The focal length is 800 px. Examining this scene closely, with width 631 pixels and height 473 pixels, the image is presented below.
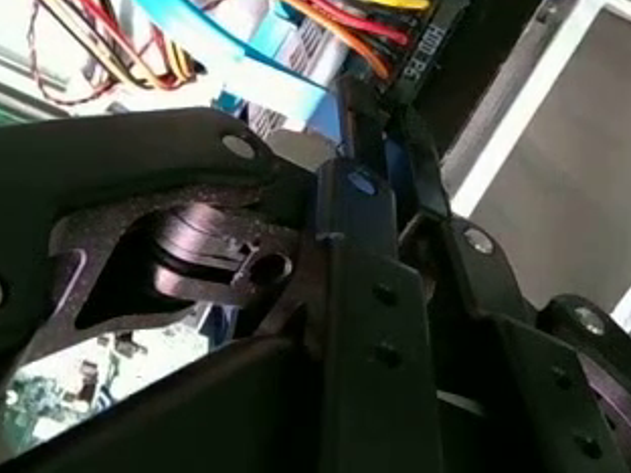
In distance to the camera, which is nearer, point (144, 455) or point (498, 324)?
point (144, 455)

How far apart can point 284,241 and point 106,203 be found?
0.101 feet

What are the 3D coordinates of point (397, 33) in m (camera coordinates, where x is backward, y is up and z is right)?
(-0.146, 0.038, 0.015)

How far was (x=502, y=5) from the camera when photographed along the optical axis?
151 millimetres

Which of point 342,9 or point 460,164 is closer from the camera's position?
point 342,9

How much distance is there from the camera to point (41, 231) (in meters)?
0.080

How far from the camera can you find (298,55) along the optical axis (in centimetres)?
19.3

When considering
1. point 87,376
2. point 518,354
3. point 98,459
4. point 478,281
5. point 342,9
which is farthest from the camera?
point 87,376

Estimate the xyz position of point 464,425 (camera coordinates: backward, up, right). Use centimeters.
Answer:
(-9.2, -2.2, 1.7)

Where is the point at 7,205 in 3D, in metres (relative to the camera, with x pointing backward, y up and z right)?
(-0.081, 0.003, -0.031)

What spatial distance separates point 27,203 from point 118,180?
0.013 meters

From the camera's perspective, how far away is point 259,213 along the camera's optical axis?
11.2 cm

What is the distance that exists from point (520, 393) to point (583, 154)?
0.171 m

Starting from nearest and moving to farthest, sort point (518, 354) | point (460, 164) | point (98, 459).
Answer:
point (98, 459)
point (518, 354)
point (460, 164)

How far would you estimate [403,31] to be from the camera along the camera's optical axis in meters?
0.147

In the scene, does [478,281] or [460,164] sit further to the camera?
[460,164]

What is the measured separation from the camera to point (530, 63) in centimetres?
15.9

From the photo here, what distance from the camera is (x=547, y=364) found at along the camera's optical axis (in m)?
0.097

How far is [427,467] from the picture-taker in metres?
0.073

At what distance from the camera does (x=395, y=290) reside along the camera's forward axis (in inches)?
3.77

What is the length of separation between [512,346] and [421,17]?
7.3cm

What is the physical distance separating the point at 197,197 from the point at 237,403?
3.3 cm

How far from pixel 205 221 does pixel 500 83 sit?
0.080 metres
